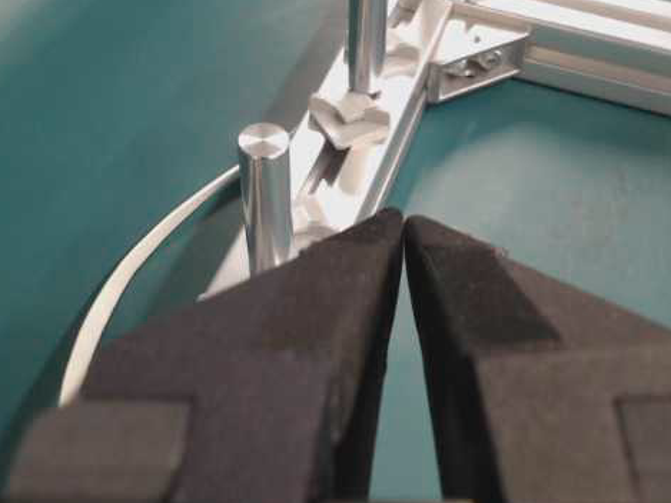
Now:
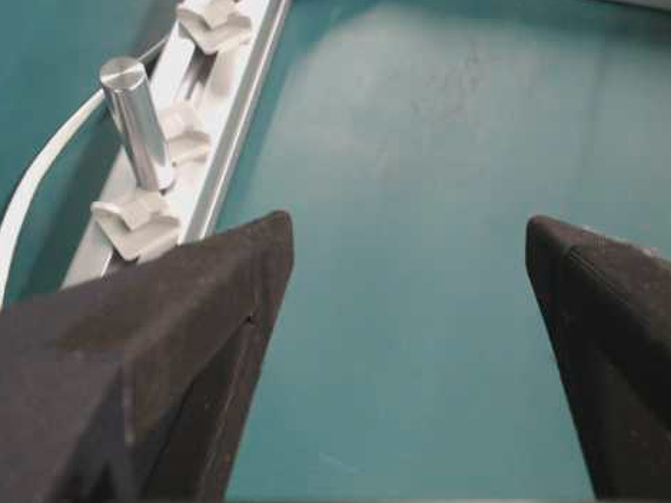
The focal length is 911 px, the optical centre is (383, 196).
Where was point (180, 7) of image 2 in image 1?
[314, 96]
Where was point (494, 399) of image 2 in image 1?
out of view
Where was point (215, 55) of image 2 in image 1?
[346, 151]
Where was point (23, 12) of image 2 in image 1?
[138, 98]
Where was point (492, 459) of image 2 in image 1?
out of view
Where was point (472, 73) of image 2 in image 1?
[620, 203]
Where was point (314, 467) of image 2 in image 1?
out of view
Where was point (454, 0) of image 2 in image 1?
[598, 126]
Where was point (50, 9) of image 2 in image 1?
[167, 98]
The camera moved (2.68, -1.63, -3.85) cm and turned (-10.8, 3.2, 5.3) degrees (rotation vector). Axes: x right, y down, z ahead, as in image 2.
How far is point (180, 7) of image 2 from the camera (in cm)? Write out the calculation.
In image 1: (314, 96)
Lens distortion: small
Without the rotation = (314, 96) rotated by (10.8, -3.2, -5.3) degrees = (241, -75)
Disparity in y = -75 − 7 = -82 px
Pixels from centre = -75 − 196 = -271 px
Depth = (focal length × move down − pixels from centre × move ahead) ÷ disparity = (911 × (-1.63) − (-271) × (-3.85)) ÷ (-82) = (-1484.93 − 1043.35) ÷ (-82) = -2528.28 ÷ (-82) = 30.8 cm
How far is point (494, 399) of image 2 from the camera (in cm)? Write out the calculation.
In image 1: out of view, so can't triangulate
Estimated depth ≈ 28.3 cm
